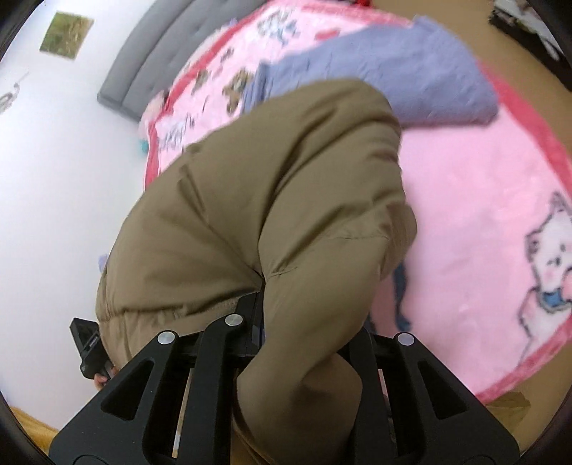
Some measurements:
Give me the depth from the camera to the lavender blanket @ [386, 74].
approximately 25.3 cm

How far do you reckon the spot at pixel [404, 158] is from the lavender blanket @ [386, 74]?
approximately 14.5 cm

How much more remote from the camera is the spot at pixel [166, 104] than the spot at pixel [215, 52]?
approximately 21.8 cm

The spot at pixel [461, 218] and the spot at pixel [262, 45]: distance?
approximately 84.3 cm

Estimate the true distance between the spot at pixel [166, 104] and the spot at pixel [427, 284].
approximately 155.2 cm

